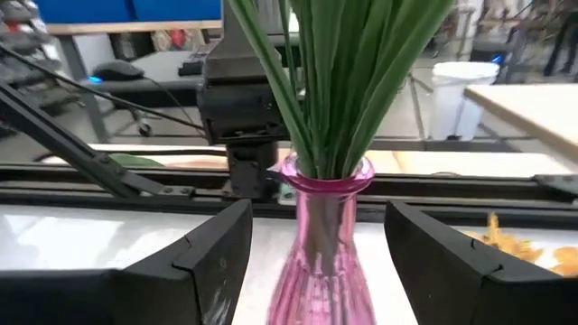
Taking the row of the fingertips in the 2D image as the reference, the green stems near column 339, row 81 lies above it.
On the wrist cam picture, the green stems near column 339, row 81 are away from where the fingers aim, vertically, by 5 cm up.
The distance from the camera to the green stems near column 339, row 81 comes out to 11 cm.
